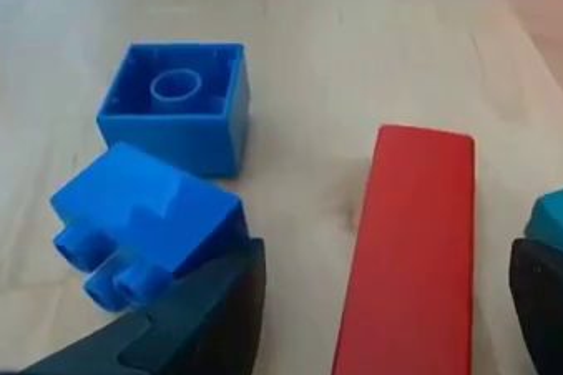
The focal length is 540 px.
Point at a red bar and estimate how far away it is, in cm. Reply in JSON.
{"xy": [406, 286], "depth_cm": 10.7}
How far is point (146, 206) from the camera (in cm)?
9.9
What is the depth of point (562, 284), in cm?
8.5
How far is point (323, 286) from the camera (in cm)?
12.2
